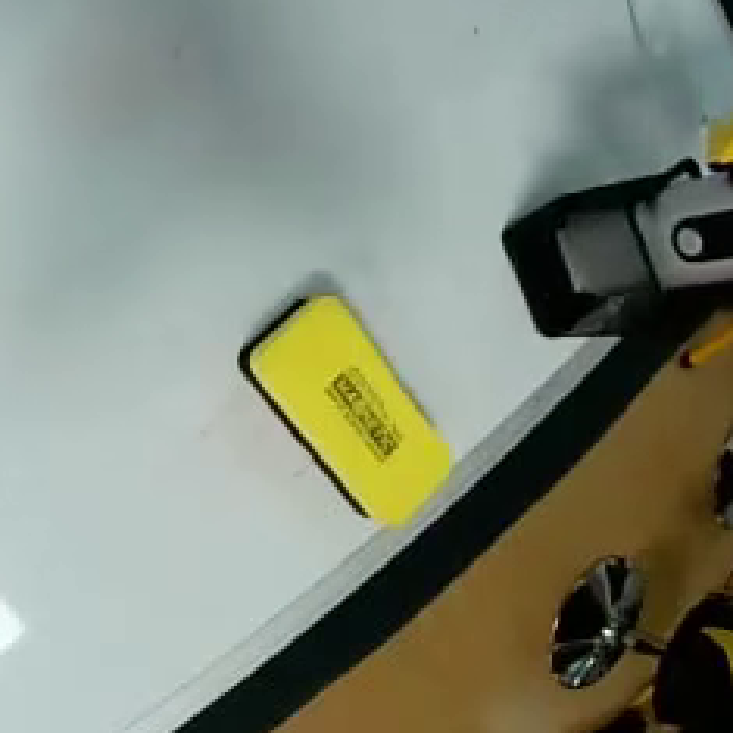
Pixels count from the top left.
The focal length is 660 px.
Query: Am I right that the yellow eraser at pixel column 316, row 366 is wider than 10 cm?
Result: no
Query: Checking: how far is the yellow eraser at pixel column 316, row 366 from my camera right now? No need to be exact. Tell me briefly.
Result: I'd estimate 29 cm.
